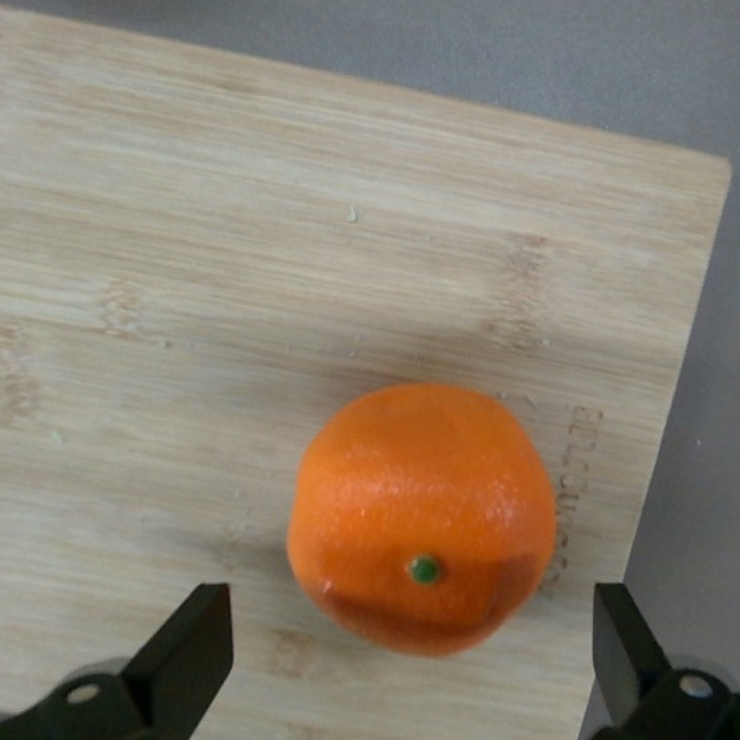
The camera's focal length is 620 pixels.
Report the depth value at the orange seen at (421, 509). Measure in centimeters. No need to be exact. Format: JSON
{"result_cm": 15}
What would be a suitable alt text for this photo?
An orange fruit with a green stem spot sits on a wooden board between two black gripper fingers.
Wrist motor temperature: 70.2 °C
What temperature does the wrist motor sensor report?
70.2 °C
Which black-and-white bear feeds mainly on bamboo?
The giant panda
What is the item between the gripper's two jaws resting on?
A wooden board
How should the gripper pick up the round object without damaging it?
Grip its sides gently, without squeezing hard
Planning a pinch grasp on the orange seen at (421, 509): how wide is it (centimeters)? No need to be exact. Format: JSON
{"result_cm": 7}
